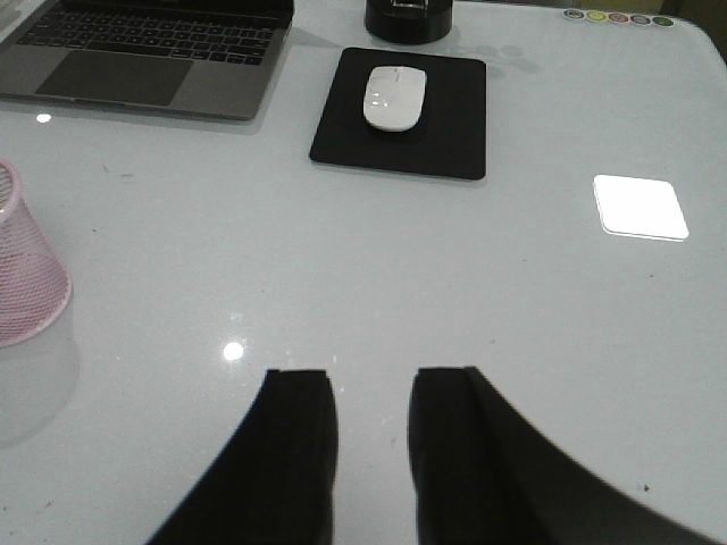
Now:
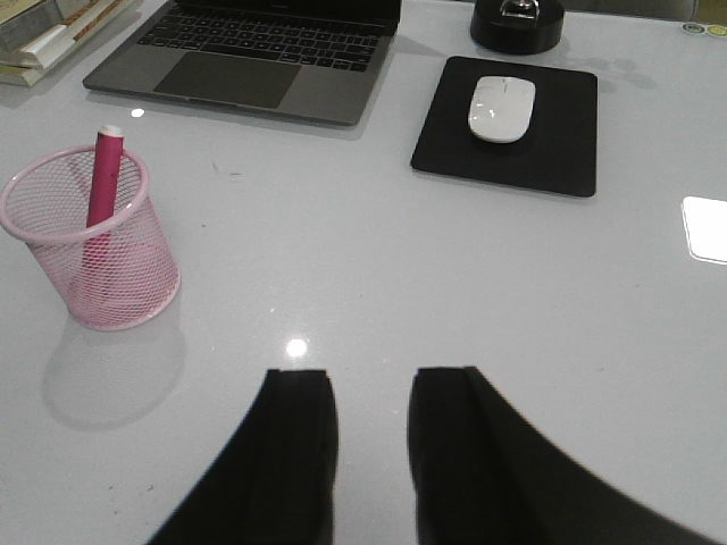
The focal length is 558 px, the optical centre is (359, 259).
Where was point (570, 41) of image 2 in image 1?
[460, 29]
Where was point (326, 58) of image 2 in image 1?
[219, 52]
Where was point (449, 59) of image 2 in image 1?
[344, 50]
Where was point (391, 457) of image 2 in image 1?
hidden
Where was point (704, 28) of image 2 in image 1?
[584, 14]
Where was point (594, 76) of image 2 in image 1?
[483, 63]
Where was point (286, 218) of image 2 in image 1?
[184, 217]
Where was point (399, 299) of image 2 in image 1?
[301, 290]
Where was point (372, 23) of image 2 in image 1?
[265, 16]
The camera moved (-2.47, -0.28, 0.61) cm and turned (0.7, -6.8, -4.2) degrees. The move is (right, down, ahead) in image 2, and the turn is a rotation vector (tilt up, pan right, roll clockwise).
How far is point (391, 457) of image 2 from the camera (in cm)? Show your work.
Same point in image 1: hidden, so can't triangulate
Depth ~ 33.9 cm
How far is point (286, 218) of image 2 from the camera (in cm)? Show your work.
Same point in image 1: (184, 217)
Lens distortion: small
With the camera's turn undone = (184, 217) rotated by (-0.7, 6.8, 4.2) degrees = (258, 215)
Parallax in x = 258 - 286 = -28 px
Pixels from centre = 258 - 359 = -101 px
Depth = (focal length * move right - pixels from centre * move ahead) / parallax = (558 * (-2.47) - (-101) * 0.61) / (-28) = (-1378.26 - (-61.61)) / (-28) = -1316.65 / (-28) = 47.0 cm
